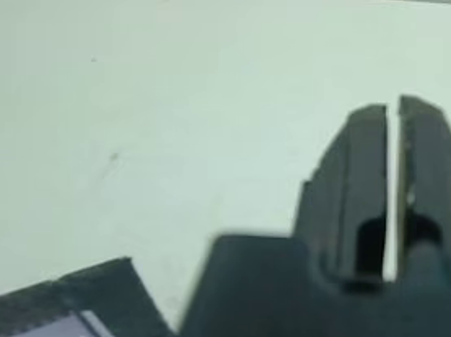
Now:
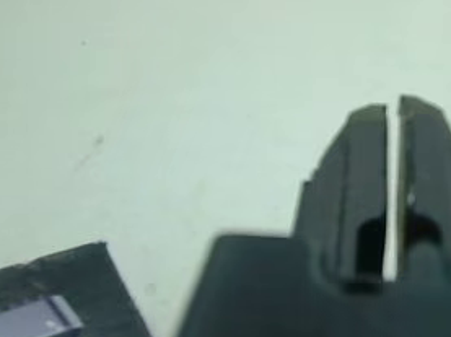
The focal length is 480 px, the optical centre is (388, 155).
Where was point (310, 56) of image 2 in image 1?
[315, 68]
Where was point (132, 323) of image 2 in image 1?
[162, 336]
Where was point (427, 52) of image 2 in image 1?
[430, 62]
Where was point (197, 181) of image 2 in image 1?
[212, 195]
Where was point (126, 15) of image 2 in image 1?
[132, 31]
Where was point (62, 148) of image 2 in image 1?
[78, 165]
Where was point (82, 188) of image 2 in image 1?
[99, 204]
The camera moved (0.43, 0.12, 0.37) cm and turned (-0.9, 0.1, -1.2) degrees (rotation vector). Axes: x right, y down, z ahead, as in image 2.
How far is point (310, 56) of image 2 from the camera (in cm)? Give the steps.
Same point in image 1: (315, 68)
Lens distortion: small
Corrected for the turn = (315, 68) rotated by (0.9, -0.1, 1.2) degrees = (316, 59)
Parallax in x = 316 - 310 = 6 px, too small to triangulate
Depth by eye ≈ 37.8 cm
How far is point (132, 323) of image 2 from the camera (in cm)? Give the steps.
Same point in image 1: (162, 336)
Lens distortion: small
Corrected for the turn = (162, 336) rotated by (0.9, -0.1, 1.2) degrees = (159, 323)
Parallax in x = 159 - 132 = 27 px
Pixels from centre = 159 - 388 = -229 px
Depth = (focal length * move right - pixels from centre * move ahead) / parallax = (480 * 0.43 - (-229) * 0.37) / 27 = (206.4 - (-84.73)) / 27 = 291.13 / 27 = 10.8 cm
